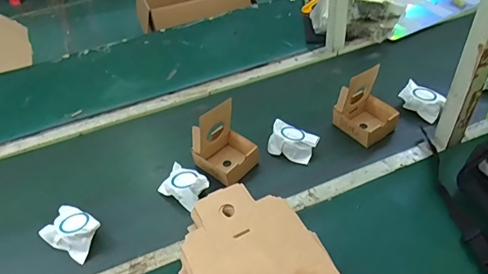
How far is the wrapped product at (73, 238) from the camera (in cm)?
75.8
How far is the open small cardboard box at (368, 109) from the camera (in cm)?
88.7
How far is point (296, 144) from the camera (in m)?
0.862
